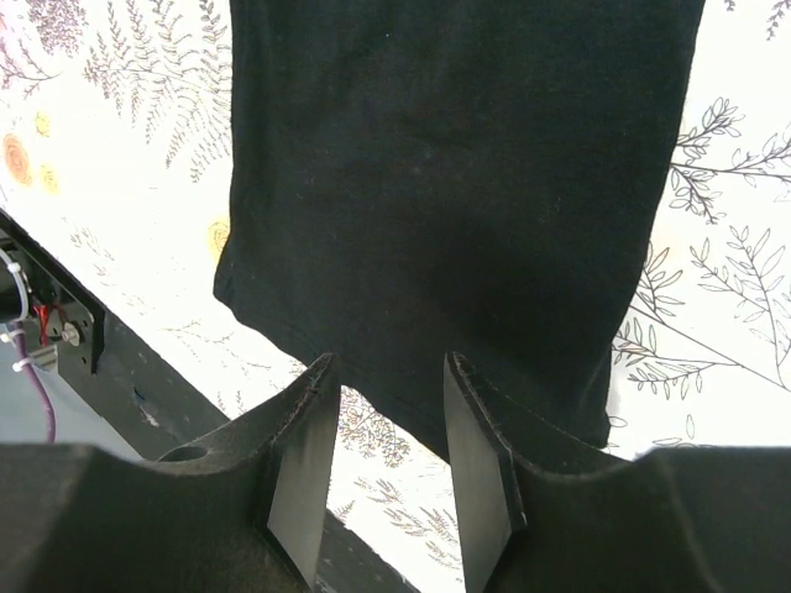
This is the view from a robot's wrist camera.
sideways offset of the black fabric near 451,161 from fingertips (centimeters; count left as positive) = -2
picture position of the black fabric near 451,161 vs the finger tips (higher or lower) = higher
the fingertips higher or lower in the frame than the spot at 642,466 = higher
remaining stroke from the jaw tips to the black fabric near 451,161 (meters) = 0.06
